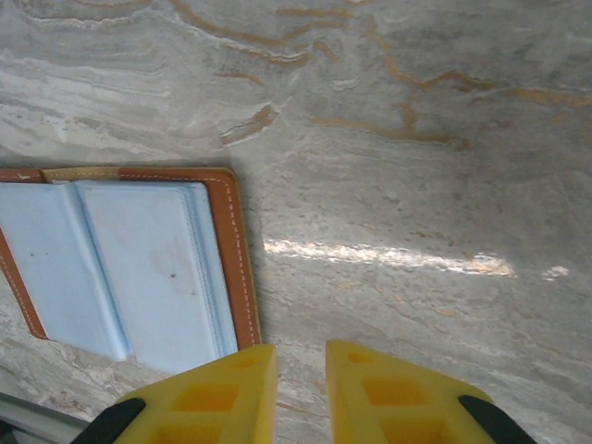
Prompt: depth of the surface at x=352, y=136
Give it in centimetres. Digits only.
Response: 11.2

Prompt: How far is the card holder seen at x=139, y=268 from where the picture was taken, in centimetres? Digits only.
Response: 15.6

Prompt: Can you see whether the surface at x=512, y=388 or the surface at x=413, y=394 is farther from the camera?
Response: surface at x=512, y=388

